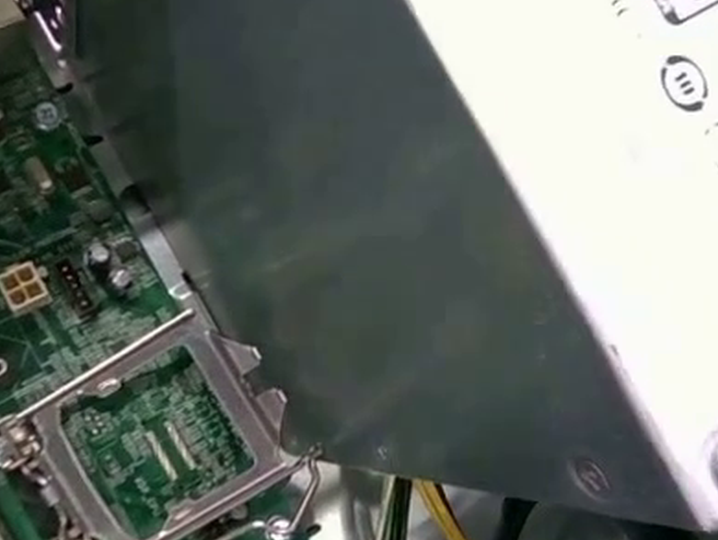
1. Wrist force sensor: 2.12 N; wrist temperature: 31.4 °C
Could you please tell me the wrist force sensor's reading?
2.12 N
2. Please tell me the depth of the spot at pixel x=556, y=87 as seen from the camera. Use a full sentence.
From where the picture was taken, the spot at pixel x=556, y=87 is about 81 mm away.
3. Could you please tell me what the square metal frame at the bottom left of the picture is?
A CPU socket
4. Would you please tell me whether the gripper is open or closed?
Sorry, no gripper is visible.
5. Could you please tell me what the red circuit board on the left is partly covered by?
The circuit board is actually green, and a large grey metal box partly covers it.
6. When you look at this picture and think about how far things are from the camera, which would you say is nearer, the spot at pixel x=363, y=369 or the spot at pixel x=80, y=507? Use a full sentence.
The spot at pixel x=363, y=369 and the spot at pixel x=80, y=507 differ in depth, and the closer of them is the spot at pixel x=363, y=369.
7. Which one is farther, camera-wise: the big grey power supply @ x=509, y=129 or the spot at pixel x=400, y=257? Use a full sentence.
In terms of distance to the camera, between the big grey power supply @ x=509, y=129 and the spot at pixel x=400, y=257 the larger belongs to the spot at pixel x=400, y=257.
